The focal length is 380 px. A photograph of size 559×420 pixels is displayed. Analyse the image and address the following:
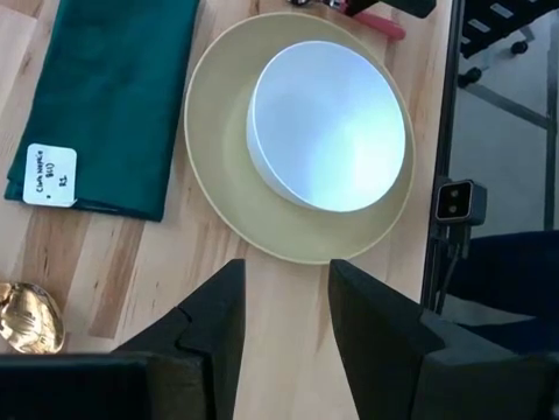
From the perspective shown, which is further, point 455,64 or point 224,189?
point 455,64

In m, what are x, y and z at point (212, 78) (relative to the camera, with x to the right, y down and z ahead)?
(-0.062, -0.121, 0.347)

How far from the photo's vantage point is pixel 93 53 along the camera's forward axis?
0.32 metres

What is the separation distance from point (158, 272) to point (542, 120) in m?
2.30

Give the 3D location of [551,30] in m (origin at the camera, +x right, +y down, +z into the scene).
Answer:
(1.512, -0.997, 2.173)

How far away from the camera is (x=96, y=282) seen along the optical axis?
0.31 m

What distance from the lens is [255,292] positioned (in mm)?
361

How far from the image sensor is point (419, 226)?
0.46m

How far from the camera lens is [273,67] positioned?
1.113ft

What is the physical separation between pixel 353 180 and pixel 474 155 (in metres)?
1.62

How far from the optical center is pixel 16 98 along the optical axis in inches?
11.81

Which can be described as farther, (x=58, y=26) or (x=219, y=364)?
(x=58, y=26)

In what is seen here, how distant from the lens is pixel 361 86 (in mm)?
385

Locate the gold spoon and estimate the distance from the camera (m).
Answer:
(23, 315), 0.268 m

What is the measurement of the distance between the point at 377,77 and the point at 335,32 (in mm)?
73

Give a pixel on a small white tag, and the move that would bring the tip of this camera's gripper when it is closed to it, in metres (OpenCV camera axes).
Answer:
(47, 175), offset (-0.189, -0.047, 0.178)

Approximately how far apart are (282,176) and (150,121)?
13.5 centimetres

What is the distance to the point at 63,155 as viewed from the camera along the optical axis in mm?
298

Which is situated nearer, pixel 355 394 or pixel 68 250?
pixel 355 394
